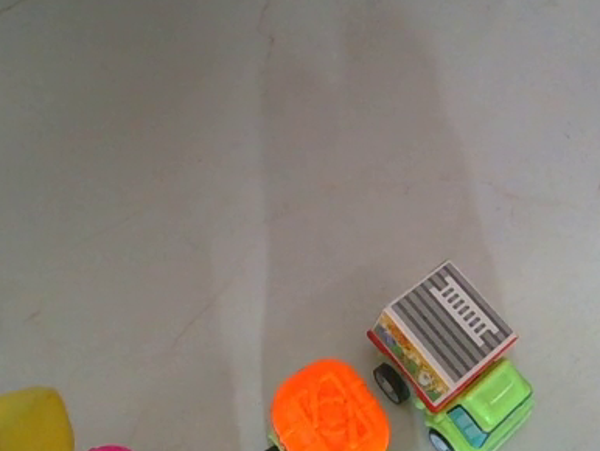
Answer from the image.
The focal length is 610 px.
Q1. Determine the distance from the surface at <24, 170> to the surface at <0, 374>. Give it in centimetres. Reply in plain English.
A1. Measured point to point, the surface at <24, 170> and the surface at <0, 374> are 7.4 cm apart.

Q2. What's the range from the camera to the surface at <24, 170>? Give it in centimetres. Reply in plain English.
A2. The depth of the surface at <24, 170> is 22.6 cm.

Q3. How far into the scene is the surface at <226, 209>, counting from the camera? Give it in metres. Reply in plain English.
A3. The z-distance from the camera to the surface at <226, 209> is 0.221 m.

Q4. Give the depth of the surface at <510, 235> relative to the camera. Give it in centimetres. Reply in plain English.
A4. The distance from the camera to the surface at <510, 235> is 22.1 cm.

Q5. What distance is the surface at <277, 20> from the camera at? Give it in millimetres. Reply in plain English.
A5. Along the camera's viewing axis, the surface at <277, 20> is 269 mm out.

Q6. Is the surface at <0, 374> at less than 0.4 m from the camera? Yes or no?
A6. Yes

